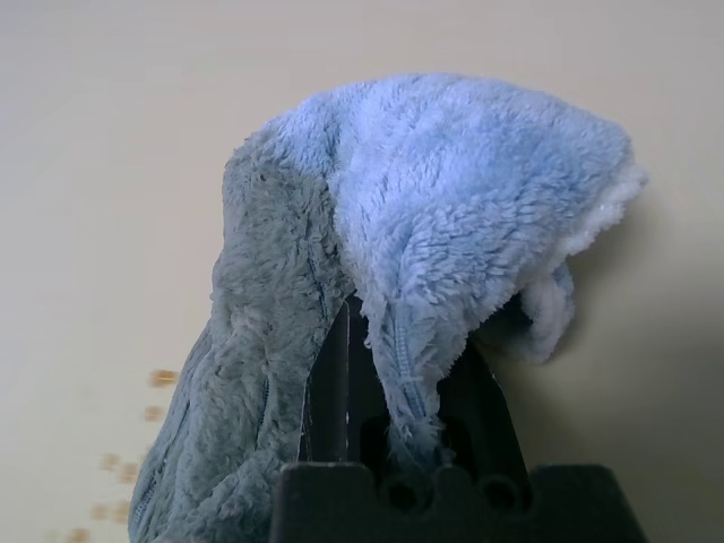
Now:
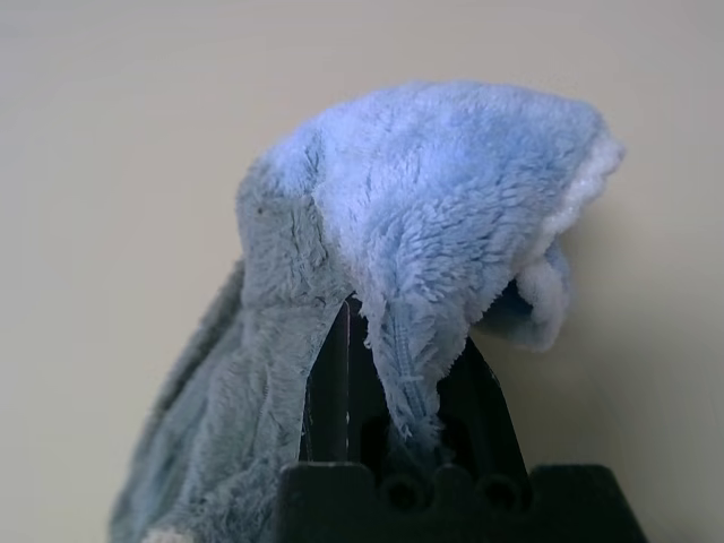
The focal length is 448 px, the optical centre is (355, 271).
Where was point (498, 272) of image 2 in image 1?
moved
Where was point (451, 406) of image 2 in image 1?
on the gripper
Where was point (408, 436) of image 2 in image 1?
moved
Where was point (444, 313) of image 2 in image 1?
moved
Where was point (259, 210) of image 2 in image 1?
moved
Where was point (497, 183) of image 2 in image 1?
moved
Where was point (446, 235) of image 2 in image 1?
moved
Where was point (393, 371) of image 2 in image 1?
moved
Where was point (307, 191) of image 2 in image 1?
moved
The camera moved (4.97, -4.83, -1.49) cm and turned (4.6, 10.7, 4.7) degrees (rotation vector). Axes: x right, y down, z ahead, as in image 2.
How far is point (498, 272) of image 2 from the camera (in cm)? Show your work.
Match in image 1: it moved, so can't triangulate
Depth by eye ≈ 9.4 cm
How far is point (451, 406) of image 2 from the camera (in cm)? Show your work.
Match in image 1: it moves with the camera, so can't triangulate
Depth by eye ≈ 8.3 cm
